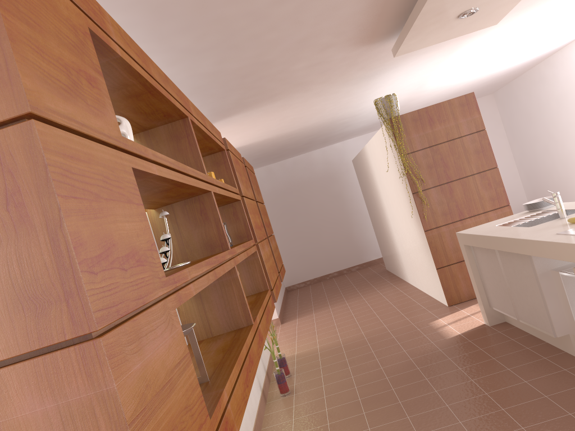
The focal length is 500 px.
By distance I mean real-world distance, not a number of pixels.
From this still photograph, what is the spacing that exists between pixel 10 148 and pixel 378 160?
5.78 meters

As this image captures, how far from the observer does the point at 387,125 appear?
518 centimetres

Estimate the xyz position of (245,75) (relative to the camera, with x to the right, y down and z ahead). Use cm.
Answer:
(-33, -109, 388)

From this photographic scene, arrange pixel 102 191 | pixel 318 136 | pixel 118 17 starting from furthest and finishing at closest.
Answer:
pixel 318 136 → pixel 118 17 → pixel 102 191

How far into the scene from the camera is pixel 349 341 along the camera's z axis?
4910mm

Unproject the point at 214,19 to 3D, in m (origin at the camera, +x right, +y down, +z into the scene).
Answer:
(-0.41, -1.08, 2.76)

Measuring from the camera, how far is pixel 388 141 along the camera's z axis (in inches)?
213

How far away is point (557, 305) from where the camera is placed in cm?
301

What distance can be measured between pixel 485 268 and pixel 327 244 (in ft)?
19.6

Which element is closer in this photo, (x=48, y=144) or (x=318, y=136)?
(x=48, y=144)

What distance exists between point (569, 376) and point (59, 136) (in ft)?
9.78

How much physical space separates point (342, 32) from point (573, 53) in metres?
4.96

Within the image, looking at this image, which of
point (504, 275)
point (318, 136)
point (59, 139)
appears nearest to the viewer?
point (59, 139)

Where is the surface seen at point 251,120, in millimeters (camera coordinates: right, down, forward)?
(-393, -1050, 5492)

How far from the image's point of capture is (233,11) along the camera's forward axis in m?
2.73

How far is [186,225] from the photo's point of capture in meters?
2.17

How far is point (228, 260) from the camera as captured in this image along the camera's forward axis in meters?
2.12

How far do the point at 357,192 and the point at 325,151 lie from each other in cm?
101

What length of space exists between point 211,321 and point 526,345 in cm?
238

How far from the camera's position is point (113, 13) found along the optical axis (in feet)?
7.75

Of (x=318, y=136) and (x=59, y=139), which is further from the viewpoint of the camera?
(x=318, y=136)

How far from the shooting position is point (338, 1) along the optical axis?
3.04m

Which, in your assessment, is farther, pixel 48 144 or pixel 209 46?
pixel 209 46
